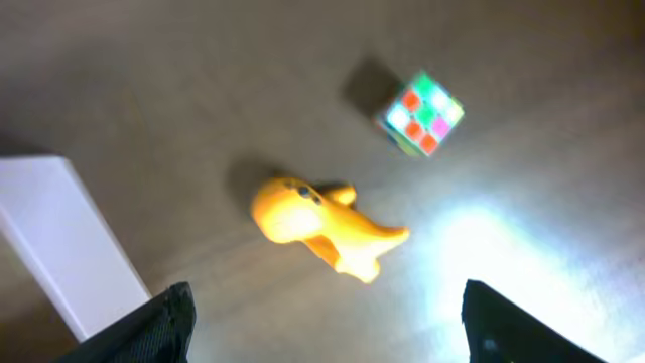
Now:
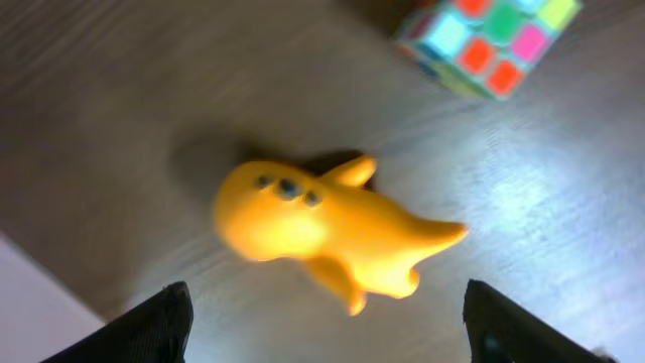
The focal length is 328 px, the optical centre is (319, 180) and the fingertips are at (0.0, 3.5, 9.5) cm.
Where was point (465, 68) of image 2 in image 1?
[408, 136]
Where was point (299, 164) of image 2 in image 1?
[310, 184]
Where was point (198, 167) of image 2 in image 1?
[242, 181]
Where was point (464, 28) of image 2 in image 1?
[406, 115]
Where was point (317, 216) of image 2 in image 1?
[320, 212]
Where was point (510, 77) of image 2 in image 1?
[432, 144]
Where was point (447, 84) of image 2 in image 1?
[402, 147]
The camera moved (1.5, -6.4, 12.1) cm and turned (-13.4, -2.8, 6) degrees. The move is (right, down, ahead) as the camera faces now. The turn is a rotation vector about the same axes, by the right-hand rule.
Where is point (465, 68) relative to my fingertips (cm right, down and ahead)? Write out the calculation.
In image 1: (408, 136)
Lens distortion: small
With the camera's turn undone = (408, 136) rotated by (13.4, 2.8, -6) degrees = (422, 42)
Shift in x = 422 - 465 = -43 px
Pixels from centre = 422 - 319 = 103 px
Depth = (focal length * move right - pixels from centre * move ahead) / shift = (328 * 1.5 - 103 * 12.1) / (-43) = (492 - 1246.3) / (-43) = -754.3 / (-43) = 17.5 cm
Right of the camera = (x - centre x) * depth / focal length = (465 - 319) * 17.5 / 328 = 7.8 cm
Down from the camera = (y - centre y) * depth / focal length = (68 - 180) * 17.5 / 328 = -6.0 cm
From the fingertips = (right, down, depth) - fingertips = (7.8, -6.0, 17.5) - (0.0, 3.5, 9.5) = (7.8, -9.5, 8.0) cm
Would the fingertips close on that exact spot? no
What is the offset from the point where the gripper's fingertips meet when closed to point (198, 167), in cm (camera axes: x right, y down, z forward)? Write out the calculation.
In image 1: (242, 181)
Lens distortion: small
With the camera's turn undone = (242, 181) rotated by (13.4, 2.8, -6) degrees = (254, 111)
Shift in x = 254 - 198 = 56 px
Pixels from centre = 254 - 319 = -65 px
Depth = (focal length * move right - pixels from centre * move ahead) / shift = (328 * 1.5 - (-65) * 12.1) / 56 = (492 - (-786.5)) / 56 = 1278.5 / 56 = 22.8 cm
Right of the camera = (x - centre x) * depth / focal length = (198 - 319) * 22.8 / 328 = -8.4 cm
Down from the camera = (y - centre y) * depth / focal length = (167 - 180) * 22.8 / 328 = -0.9 cm
From the fingertips = (right, down, depth) - fingertips = (-8.4, -0.9, 22.8) - (0.0, 3.5, 9.5) = (-8.4, -4.4, 13.3) cm
Would the fingertips close on that exact spot? no
